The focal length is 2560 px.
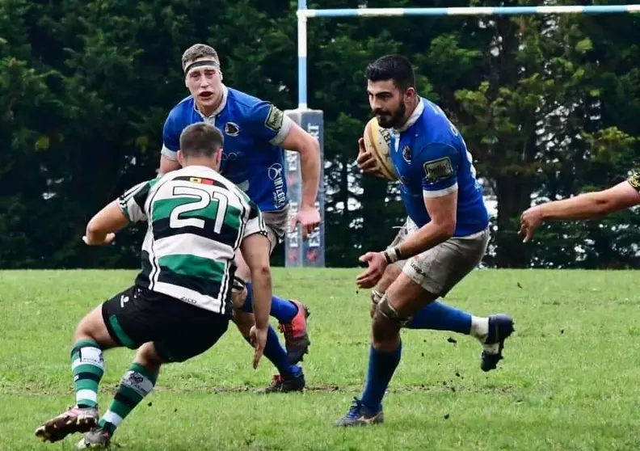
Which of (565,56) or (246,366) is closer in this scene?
(246,366)

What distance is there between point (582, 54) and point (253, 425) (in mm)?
49384

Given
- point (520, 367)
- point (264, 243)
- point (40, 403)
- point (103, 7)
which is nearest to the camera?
point (264, 243)

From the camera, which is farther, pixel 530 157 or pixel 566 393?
pixel 530 157

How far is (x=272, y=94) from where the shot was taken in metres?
61.2

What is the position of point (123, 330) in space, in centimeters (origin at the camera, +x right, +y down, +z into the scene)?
(-85, 45, 1102)

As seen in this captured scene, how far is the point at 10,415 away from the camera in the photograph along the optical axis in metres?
13.5

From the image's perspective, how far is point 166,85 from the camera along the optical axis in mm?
61594

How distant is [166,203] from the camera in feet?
36.3

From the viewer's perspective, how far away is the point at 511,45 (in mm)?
64750

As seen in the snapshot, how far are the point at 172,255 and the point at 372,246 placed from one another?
169 feet

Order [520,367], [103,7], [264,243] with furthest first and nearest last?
[103,7], [520,367], [264,243]

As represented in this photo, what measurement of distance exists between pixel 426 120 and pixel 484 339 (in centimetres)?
236

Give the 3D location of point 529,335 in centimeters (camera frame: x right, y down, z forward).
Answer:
(174, 91, 2122)

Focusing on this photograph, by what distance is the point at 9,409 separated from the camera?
13.9m

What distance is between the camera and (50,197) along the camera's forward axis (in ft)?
206

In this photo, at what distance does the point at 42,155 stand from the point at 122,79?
10.9ft

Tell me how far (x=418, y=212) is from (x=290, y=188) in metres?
34.4

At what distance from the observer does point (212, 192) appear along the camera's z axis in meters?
11.1

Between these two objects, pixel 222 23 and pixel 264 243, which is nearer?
pixel 264 243

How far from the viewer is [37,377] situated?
54.5 ft

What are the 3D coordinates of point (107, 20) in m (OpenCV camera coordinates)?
(-5.01, -4.84, 60.62)

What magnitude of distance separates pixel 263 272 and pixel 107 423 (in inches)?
38.4
